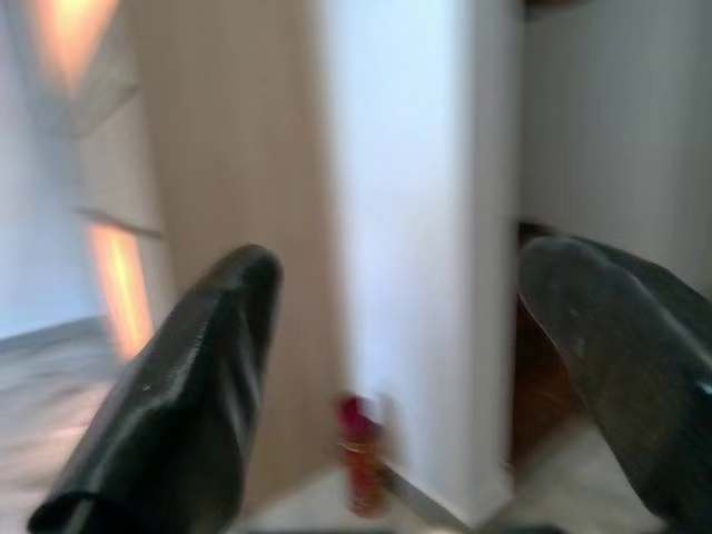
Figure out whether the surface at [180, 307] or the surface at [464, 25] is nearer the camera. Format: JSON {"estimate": "surface at [180, 307]"}
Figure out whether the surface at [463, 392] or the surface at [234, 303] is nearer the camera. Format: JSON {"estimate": "surface at [234, 303]"}
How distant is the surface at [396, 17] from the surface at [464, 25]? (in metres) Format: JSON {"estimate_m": 0.156}
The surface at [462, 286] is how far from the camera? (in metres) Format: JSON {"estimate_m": 0.901}
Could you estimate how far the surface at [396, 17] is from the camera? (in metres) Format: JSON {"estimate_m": 0.903}
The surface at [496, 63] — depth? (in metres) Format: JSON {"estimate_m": 0.872}
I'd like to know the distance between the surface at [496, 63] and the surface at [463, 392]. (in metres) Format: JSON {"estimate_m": 0.667}
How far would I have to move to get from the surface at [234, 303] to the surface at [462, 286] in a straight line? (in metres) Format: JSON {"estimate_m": 0.860}
